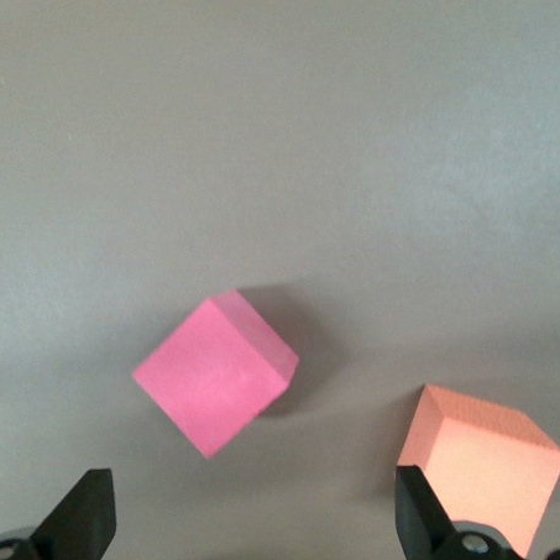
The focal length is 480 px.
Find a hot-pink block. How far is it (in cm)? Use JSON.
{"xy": [223, 365], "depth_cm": 23.9}
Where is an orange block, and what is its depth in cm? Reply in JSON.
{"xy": [491, 466], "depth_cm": 23.0}
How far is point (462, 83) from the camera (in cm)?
26.6
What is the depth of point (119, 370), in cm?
31.1
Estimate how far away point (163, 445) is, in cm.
31.1
